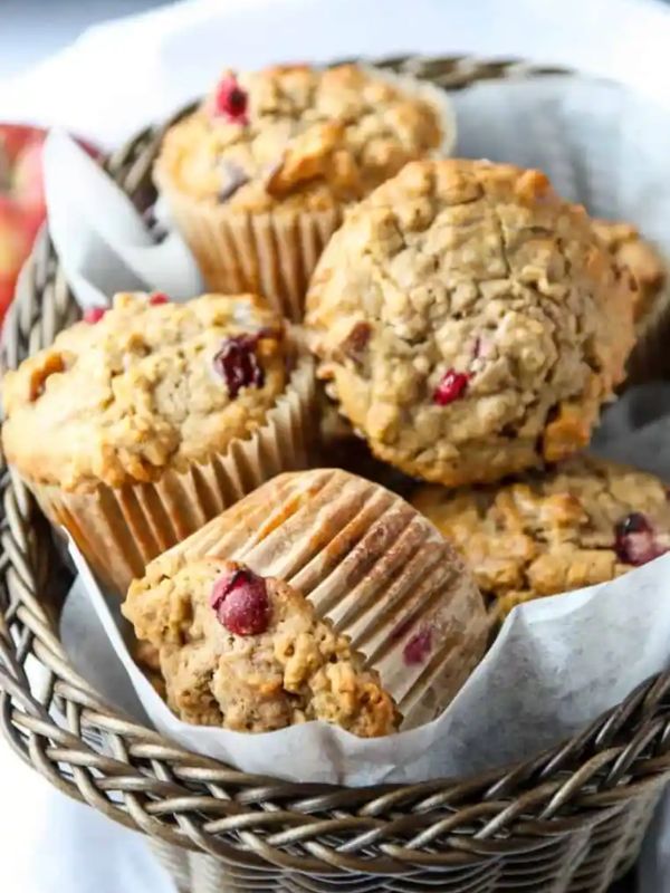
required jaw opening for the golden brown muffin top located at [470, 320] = 76 mm
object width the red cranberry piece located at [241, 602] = 14 mm
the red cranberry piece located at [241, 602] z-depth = 382 mm
